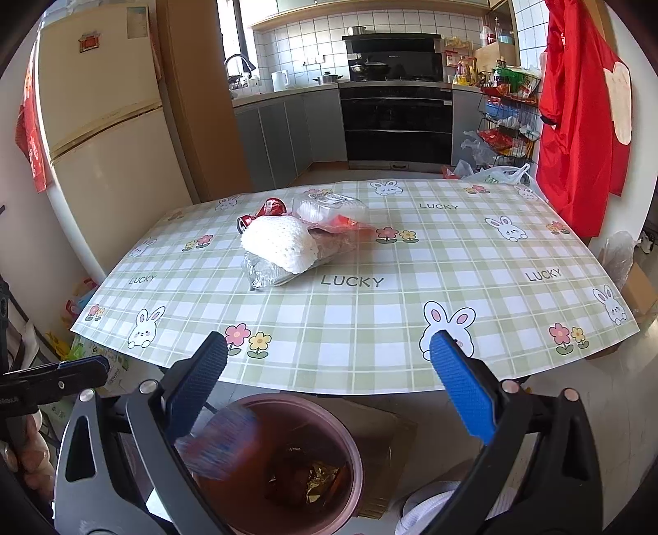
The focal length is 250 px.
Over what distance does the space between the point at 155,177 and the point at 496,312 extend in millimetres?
1015

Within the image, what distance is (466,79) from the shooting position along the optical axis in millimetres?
1384

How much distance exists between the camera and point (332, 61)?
77.07 inches

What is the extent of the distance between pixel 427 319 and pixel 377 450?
418 mm

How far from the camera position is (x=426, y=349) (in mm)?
274

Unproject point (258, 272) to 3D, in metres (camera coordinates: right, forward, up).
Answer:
(-0.107, 0.368, -0.014)

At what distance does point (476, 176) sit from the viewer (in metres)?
1.203

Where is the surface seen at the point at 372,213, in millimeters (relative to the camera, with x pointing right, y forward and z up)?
(92, 536, 108)

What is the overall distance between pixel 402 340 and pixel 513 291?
202 mm

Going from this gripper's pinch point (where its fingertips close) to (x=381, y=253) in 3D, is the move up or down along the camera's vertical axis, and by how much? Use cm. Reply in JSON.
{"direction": "up", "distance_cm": 5.4}

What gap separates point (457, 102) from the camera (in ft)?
4.815

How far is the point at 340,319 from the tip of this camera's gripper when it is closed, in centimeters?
20.2

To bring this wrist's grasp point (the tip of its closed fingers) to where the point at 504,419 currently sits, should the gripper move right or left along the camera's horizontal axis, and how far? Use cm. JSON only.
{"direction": "right", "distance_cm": 5.0}

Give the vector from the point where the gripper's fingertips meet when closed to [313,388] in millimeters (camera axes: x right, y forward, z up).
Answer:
(-18, 127, -101)

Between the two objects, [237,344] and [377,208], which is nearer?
[237,344]

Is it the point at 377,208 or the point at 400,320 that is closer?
the point at 400,320

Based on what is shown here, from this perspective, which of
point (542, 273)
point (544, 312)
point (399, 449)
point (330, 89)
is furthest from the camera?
point (330, 89)

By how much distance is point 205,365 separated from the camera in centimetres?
8.8

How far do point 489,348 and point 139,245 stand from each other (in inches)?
33.76

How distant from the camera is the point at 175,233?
0.609 m

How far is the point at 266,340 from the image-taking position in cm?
31.4

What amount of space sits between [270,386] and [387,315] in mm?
172

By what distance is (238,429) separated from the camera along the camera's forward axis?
1.172 ft

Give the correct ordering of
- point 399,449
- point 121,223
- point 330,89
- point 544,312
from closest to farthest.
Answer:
point 544,312
point 399,449
point 121,223
point 330,89

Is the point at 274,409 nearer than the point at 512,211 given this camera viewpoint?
Yes

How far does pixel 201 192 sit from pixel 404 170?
66.38 inches

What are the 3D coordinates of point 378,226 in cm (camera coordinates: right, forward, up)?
(9.7, 49.1, 7.3)
